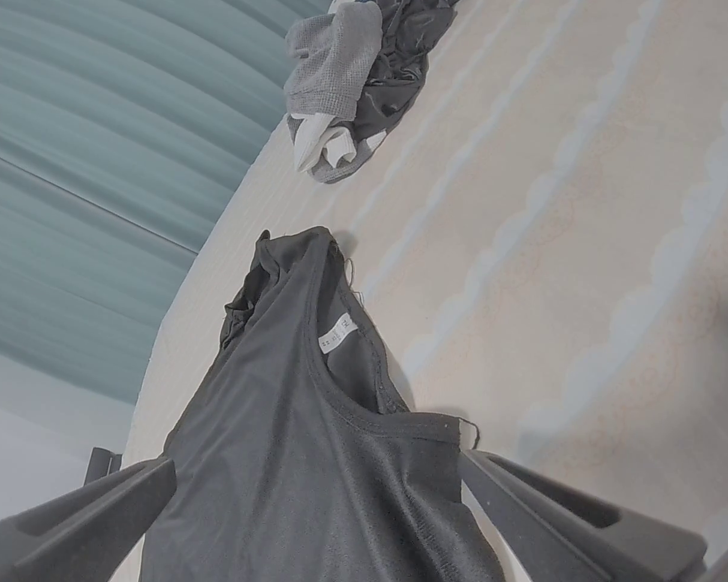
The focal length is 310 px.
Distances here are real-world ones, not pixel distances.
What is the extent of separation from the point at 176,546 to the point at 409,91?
1.952 ft

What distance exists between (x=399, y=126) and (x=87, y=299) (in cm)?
214.1

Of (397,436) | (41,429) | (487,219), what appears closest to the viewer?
(397,436)

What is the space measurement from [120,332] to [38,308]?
0.62m

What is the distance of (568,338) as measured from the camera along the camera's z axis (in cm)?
11.8

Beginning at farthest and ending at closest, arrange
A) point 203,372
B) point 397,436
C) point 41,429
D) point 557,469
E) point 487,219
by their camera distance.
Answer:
point 41,429, point 203,372, point 487,219, point 397,436, point 557,469

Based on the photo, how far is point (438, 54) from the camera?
0.32 meters

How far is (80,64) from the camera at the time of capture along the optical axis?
85.1 centimetres

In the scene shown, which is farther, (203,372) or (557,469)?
(203,372)

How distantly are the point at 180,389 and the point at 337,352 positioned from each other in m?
0.49

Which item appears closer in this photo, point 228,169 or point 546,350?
point 546,350

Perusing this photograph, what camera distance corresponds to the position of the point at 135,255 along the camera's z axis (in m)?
1.46

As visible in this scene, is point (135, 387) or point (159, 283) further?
point (135, 387)

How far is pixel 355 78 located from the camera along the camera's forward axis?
0.28 m

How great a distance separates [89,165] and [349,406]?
178.2 cm

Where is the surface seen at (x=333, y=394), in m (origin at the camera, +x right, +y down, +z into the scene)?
(-0.018, 0.065, 0.191)

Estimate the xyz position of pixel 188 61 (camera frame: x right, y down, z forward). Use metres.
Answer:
(-0.739, -1.053, 1.068)

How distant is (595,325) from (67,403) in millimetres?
2931

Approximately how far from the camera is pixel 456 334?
163 mm

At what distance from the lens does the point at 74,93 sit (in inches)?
35.84

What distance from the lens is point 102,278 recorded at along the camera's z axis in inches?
57.40

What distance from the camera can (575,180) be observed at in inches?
5.58

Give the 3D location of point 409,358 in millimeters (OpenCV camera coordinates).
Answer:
(27, 39, 178)
